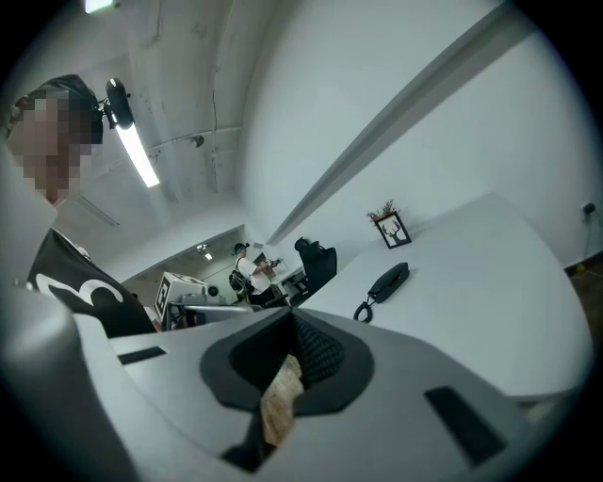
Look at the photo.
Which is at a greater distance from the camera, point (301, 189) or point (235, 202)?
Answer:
Between point (235, 202) and point (301, 189), the one that lies farther from the camera is point (235, 202).
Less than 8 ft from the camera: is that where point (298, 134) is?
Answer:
Yes.
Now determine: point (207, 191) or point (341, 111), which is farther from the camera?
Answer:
Between point (207, 191) and point (341, 111), the object deeper in the scene is point (207, 191).
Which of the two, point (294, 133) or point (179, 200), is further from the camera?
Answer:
For point (294, 133) versus point (179, 200), the deeper object is point (179, 200).
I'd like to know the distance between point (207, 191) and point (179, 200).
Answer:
Straight-line distance, point (207, 191) to point (179, 200): 2.1 ft.
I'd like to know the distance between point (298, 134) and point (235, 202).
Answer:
Straight-line distance, point (298, 134) to point (235, 202): 7.7 ft.
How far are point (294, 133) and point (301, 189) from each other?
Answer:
Point (294, 133) and point (301, 189) are 1.8 ft apart.
